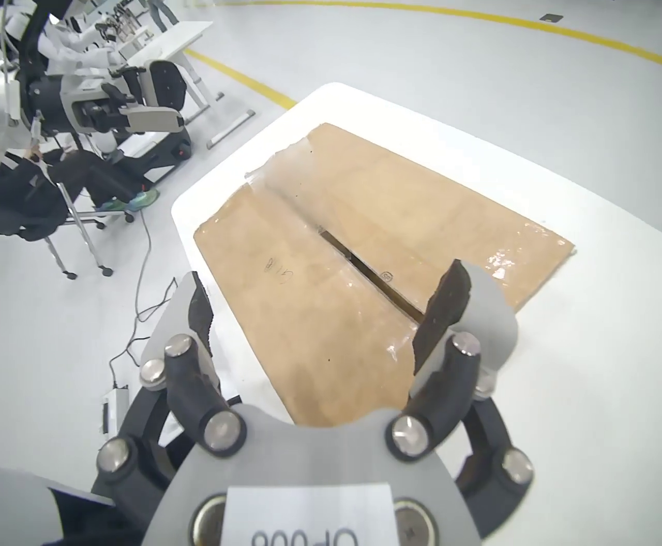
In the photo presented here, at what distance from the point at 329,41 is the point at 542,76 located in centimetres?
180.8

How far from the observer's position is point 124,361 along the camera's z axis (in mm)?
1242

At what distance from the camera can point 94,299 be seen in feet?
5.091

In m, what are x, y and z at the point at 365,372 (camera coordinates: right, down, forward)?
(0.031, 0.079, 0.180)

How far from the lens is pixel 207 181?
67.8 cm

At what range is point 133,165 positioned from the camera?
1753mm

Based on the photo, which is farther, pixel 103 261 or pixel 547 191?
pixel 103 261

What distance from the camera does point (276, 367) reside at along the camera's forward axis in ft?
0.673

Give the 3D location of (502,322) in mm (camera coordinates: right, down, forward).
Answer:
(59, 19, 77)

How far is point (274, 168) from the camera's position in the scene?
321 millimetres

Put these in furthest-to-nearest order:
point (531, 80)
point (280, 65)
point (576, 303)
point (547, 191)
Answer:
point (280, 65), point (531, 80), point (547, 191), point (576, 303)

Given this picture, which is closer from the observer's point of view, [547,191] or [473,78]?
[547,191]

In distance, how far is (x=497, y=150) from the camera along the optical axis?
0.408 meters

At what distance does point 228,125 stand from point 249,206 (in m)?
2.150

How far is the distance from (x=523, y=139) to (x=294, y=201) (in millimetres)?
1362

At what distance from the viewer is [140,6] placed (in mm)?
4435

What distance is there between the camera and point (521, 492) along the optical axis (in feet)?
0.180

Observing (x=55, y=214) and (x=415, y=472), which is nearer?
(x=415, y=472)

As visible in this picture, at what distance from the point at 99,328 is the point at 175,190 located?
1039mm

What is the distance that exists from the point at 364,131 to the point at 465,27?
78.56 inches

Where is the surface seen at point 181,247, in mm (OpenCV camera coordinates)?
(-860, -99, 1513)

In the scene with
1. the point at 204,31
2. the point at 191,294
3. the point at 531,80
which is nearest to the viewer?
the point at 191,294

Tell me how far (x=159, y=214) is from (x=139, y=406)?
205.0 centimetres
